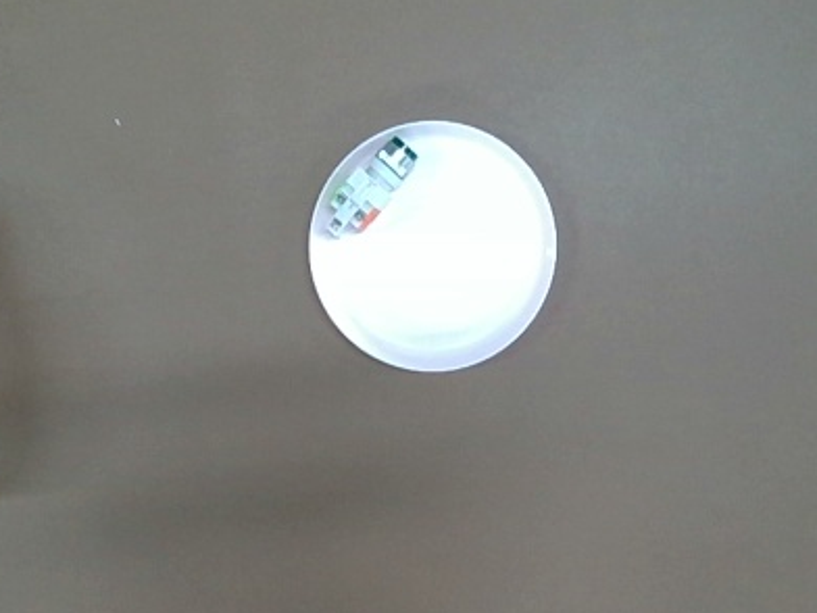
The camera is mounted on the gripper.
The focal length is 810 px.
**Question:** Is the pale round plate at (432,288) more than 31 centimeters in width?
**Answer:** no

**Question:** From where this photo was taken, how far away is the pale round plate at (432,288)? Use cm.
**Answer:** 61.8

